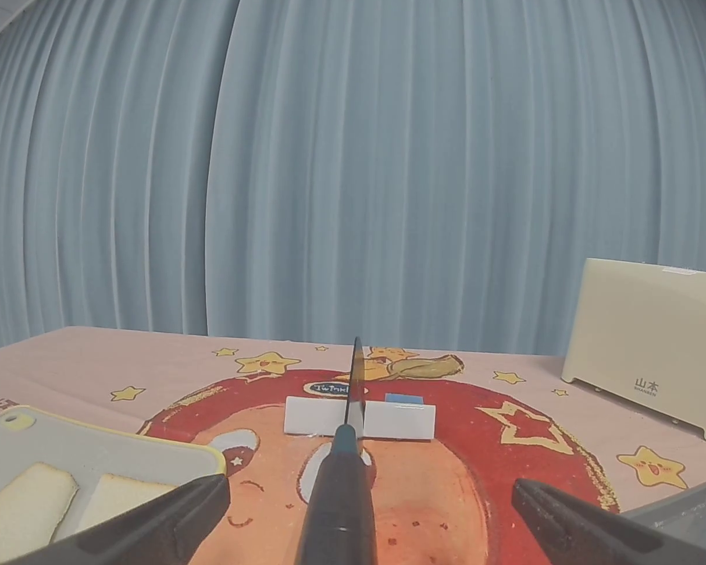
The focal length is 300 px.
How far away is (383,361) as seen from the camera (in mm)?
389

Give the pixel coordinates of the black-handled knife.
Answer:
(333, 537)

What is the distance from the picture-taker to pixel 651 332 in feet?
0.734

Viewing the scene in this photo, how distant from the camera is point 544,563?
0.087m

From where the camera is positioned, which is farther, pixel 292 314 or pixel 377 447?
pixel 292 314

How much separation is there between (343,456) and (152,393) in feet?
0.855

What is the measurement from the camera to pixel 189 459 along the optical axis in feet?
0.540

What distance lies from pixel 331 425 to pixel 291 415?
3.2 centimetres

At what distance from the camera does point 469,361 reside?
15.64 inches

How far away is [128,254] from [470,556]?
4.429 feet

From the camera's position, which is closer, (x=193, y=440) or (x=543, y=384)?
(x=193, y=440)

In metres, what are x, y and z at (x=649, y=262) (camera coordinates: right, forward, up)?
(1.086, 0.830, 0.124)

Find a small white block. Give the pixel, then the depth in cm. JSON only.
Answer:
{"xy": [395, 419], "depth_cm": 20.8}

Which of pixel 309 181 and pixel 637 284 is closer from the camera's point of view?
pixel 637 284

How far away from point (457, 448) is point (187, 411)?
231 mm

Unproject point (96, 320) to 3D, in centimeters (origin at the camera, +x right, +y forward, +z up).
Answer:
(-112.7, 110.1, -12.3)

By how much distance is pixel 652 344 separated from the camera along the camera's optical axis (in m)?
0.221

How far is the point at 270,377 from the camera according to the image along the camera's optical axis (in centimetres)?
32.4

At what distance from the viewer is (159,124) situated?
96.5cm
